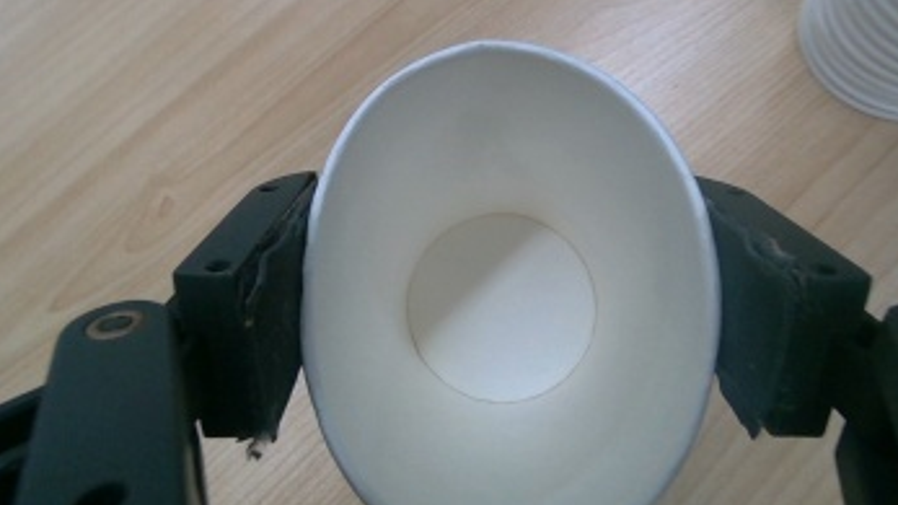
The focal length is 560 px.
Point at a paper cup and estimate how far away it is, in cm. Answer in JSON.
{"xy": [508, 299], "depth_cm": 13.4}
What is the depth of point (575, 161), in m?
0.11
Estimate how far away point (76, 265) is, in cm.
23.3
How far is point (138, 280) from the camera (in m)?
0.23
